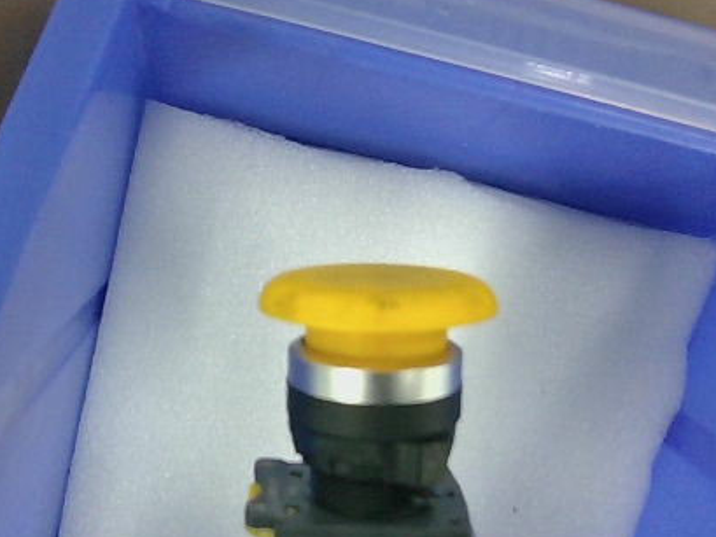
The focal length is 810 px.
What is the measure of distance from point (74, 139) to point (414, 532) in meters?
0.091

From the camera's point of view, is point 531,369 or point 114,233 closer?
point 114,233

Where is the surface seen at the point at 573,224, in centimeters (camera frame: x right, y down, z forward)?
(6.1, -1.2, 23.5)

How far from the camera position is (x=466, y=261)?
0.233 m

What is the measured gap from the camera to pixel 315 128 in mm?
216

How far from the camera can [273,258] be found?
0.739 ft

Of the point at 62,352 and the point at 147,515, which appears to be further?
the point at 147,515

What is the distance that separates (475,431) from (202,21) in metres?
0.139

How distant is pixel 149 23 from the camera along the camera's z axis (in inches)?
7.10

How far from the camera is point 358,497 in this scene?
0.137m

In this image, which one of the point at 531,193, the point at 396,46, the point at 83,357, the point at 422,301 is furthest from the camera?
the point at 531,193

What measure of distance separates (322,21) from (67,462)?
0.138 m

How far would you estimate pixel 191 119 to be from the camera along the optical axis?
21.5cm

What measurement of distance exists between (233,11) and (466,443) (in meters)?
0.140

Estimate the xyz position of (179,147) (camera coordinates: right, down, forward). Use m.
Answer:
(-0.048, -0.032, 0.216)

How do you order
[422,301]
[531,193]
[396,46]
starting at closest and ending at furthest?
[422,301] < [396,46] < [531,193]

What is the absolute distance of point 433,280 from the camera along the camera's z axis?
0.489 ft

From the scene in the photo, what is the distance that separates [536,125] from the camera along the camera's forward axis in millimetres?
200

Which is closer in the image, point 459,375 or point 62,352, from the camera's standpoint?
point 459,375

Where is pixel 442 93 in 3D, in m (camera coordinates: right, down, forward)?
(0.019, -0.041, 0.192)

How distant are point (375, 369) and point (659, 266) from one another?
135mm

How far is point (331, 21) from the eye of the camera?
181mm
